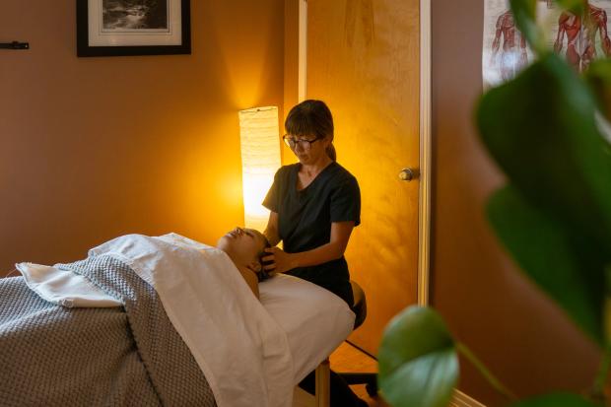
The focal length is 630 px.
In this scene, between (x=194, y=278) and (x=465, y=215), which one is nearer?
(x=194, y=278)

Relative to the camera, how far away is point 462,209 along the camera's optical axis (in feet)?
7.27

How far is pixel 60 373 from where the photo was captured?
1.32 meters

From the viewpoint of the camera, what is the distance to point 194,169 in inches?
118

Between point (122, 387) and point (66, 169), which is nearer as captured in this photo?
point (122, 387)

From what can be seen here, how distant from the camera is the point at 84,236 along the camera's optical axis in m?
2.77

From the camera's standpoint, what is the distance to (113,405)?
1329 millimetres

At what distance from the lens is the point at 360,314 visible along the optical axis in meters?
2.03

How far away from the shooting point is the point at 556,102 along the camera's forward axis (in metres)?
0.22

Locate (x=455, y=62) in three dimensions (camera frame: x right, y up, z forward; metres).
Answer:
(0.53, 0.49, 2.20)

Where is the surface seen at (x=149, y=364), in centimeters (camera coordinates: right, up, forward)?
(-35, -36, 142)

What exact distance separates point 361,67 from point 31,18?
137 centimetres

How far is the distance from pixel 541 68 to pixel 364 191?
97.2 inches

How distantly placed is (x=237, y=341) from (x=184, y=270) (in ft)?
0.82

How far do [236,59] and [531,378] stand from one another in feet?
6.39

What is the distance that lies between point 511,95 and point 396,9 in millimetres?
2342

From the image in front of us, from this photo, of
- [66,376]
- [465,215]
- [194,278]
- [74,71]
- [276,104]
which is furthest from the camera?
[276,104]

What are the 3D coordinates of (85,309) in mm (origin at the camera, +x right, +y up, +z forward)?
(-513, -248, 1460)

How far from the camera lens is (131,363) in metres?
1.42

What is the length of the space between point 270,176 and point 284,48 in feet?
2.35

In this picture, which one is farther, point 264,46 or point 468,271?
point 264,46

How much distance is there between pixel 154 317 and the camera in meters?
1.51

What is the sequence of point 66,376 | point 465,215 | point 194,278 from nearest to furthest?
point 66,376, point 194,278, point 465,215
